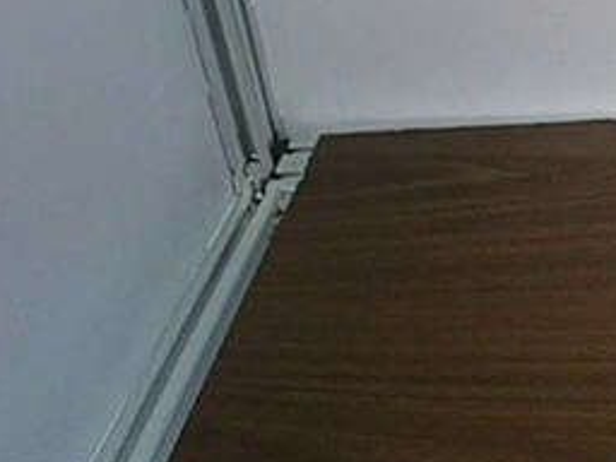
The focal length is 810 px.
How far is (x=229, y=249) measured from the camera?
431 millimetres

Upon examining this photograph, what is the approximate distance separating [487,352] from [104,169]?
19.3cm

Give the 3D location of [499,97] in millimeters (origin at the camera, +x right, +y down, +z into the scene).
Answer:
(115, -80, 472)

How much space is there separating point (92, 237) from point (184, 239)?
86 mm

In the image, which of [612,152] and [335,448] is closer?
[335,448]

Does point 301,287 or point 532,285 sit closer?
point 532,285

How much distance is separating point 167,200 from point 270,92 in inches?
4.85

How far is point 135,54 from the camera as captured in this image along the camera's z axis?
0.403m

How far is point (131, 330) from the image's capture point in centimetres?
38.1

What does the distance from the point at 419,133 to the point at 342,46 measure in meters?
0.074

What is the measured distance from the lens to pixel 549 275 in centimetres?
33.4

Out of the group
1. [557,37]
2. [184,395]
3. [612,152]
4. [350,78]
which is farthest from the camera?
[350,78]

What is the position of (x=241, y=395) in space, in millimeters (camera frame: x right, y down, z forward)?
(-26, 65, 316)

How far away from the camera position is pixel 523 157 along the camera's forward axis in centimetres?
41.6

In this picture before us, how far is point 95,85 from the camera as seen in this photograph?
36.5 centimetres

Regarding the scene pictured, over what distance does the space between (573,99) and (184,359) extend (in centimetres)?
27.4

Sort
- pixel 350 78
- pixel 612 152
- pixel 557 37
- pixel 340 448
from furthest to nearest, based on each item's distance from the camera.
pixel 350 78 > pixel 557 37 > pixel 612 152 > pixel 340 448

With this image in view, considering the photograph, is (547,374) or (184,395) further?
(184,395)

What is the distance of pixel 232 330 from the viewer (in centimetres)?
35.1

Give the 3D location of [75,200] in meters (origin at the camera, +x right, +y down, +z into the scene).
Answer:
(-0.102, -0.012, 0.348)

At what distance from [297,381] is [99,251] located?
0.375ft

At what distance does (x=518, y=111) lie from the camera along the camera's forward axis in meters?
0.473

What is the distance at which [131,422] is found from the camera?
13.19 inches
